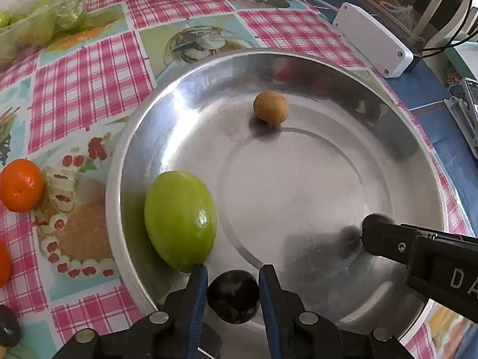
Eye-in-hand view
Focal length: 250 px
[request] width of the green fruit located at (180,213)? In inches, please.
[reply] 1.4 in
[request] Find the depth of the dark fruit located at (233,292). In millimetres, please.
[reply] 110 mm
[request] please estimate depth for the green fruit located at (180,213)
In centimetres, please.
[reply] 11.7 cm
